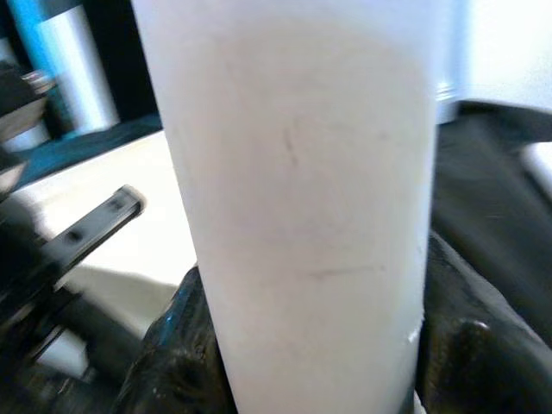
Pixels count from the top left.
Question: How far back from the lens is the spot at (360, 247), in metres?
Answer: 0.052 metres

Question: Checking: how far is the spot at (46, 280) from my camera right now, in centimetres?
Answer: 9.9 centimetres

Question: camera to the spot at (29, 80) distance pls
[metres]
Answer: 0.079 metres

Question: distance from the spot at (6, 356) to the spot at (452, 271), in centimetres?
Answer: 11.4 centimetres

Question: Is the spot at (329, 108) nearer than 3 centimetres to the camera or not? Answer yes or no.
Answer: no

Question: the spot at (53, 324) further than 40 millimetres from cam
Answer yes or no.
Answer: yes

